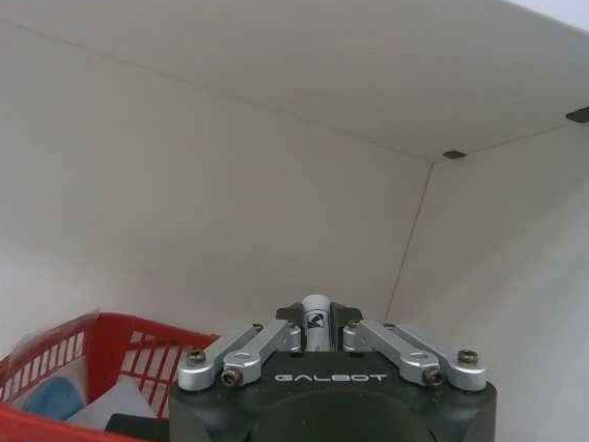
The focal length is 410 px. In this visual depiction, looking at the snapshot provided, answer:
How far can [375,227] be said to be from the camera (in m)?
0.39

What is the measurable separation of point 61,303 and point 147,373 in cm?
10.0

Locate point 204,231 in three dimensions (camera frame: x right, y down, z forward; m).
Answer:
(-0.081, 0.010, 0.369)

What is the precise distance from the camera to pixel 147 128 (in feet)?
1.18

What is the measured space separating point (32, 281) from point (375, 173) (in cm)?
32.3

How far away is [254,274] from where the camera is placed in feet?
1.23

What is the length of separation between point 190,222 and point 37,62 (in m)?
0.19

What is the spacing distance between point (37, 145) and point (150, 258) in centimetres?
13.7

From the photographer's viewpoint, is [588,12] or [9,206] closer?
[588,12]

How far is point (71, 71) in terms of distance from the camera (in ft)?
1.15

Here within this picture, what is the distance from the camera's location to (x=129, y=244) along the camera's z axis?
0.36 metres

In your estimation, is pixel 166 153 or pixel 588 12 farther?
pixel 166 153

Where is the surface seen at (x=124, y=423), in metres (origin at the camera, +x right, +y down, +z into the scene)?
(-0.126, 0.151, 0.300)

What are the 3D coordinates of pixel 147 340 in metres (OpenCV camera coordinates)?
(-0.126, 0.103, 0.349)

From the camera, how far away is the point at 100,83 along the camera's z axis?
1.161ft

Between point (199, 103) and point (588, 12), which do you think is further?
point (199, 103)

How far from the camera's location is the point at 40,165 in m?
0.35

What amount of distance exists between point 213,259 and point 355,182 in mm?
150

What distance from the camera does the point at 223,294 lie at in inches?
14.67

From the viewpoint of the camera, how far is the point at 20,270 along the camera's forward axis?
35.4 cm

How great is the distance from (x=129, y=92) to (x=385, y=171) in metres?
0.24
